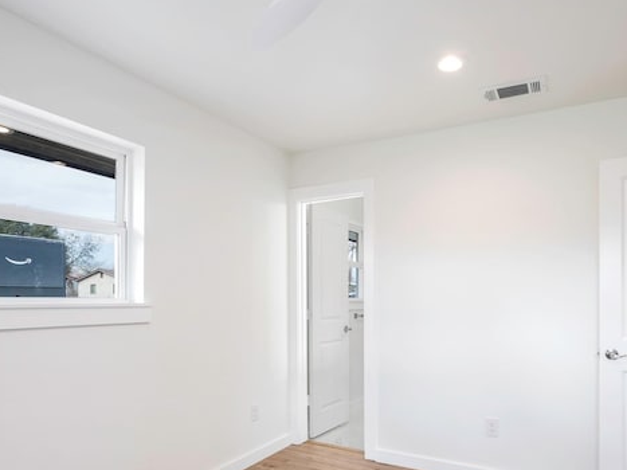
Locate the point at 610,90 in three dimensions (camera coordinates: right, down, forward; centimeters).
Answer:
(179, -87, 275)

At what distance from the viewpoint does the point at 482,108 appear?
3097 millimetres

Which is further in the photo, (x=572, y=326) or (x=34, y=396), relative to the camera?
(x=572, y=326)

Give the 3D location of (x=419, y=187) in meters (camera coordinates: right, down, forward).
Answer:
(0.81, -0.36, 3.59)

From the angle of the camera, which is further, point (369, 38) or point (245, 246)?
point (245, 246)

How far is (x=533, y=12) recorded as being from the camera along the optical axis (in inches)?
78.9

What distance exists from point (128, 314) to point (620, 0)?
9.17 ft

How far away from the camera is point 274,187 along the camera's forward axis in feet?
13.3

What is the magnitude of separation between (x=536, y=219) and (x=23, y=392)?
9.91ft

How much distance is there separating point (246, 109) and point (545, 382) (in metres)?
2.67

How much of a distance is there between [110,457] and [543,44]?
3.04m

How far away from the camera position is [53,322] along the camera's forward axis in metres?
2.33

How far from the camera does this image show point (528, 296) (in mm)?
3115

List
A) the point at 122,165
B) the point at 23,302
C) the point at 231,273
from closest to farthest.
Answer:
the point at 23,302 → the point at 122,165 → the point at 231,273

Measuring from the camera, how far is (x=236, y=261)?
11.7ft

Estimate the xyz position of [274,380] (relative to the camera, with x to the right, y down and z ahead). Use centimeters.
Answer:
(-31, 117, 390)

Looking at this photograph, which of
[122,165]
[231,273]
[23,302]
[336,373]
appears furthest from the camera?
[336,373]

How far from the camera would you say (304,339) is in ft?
13.6

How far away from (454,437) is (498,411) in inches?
15.0

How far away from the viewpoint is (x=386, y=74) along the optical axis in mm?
2661

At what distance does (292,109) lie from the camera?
3221mm

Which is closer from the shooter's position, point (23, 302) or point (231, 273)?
point (23, 302)

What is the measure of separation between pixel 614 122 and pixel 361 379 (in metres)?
3.68
